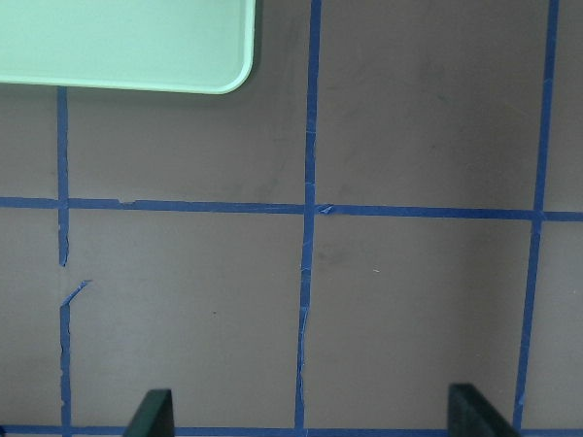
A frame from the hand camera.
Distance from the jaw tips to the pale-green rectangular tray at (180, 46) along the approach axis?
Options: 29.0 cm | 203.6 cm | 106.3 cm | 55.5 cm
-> 29.0 cm
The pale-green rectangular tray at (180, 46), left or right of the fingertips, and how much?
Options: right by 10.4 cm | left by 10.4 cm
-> left by 10.4 cm
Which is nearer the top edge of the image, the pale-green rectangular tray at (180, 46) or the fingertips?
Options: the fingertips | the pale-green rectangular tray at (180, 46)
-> the pale-green rectangular tray at (180, 46)
